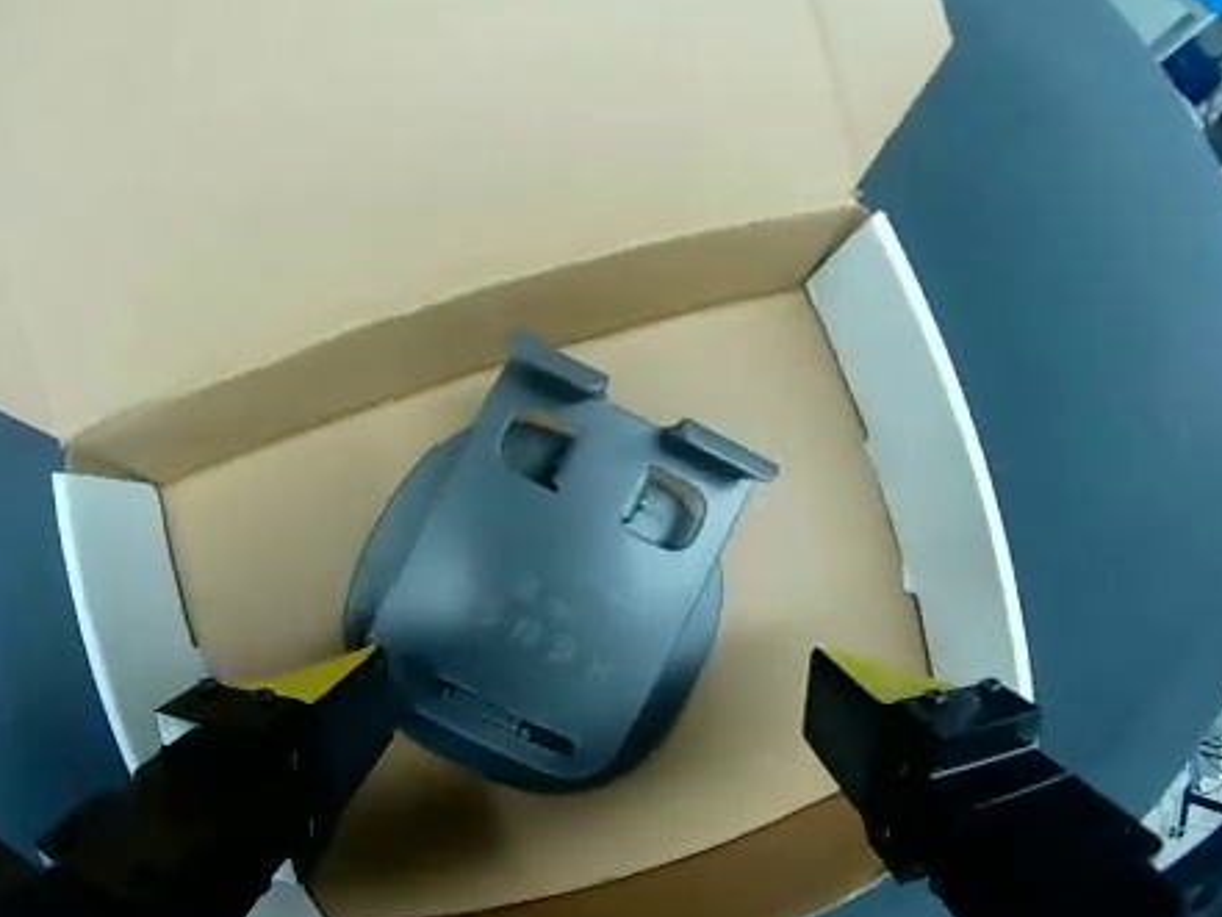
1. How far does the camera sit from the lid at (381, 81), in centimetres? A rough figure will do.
9 cm.
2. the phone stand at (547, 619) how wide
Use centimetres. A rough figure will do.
9 cm.
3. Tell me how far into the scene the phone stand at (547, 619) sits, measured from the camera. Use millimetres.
127 mm.
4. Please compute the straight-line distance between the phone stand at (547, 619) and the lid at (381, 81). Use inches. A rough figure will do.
5 in.
